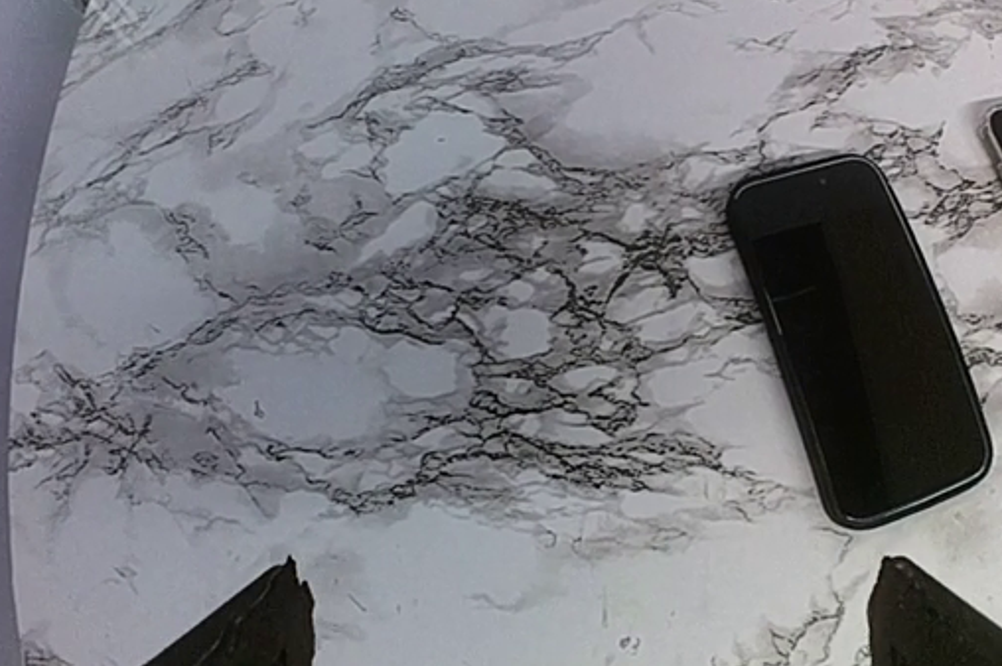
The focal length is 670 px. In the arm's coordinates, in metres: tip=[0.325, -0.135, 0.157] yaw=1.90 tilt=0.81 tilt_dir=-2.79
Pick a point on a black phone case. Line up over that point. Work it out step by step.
Black phone case: pixel (809, 164)
Where the gripper would land: (602, 557)
Error right in the image ≈ 0.094 m
Error up in the image ≈ 0.157 m
Image right, in the arm's axes = (cos(yaw), sin(yaw)) = (cos(1.90), sin(1.90)) = (-0.323, 0.946)
Image up, in the arm's axes = (-sin(yaw), cos(yaw)) = (-0.946, -0.323)
Move = error right × image right + error up × image up = 0.094 × (-0.323, 0.946) + 0.157 × (-0.946, -0.323) = (-0.179, 0.038) m
Goal = tip + move = (0.325, -0.135) + (-0.179, 0.038) = (0.146, -0.097) m
Distance to move = √((-0.179)² + 0.038²) = 0.183 m
Already lined up (within 0.02 m)? 0.183 ≥ 0.02, so no
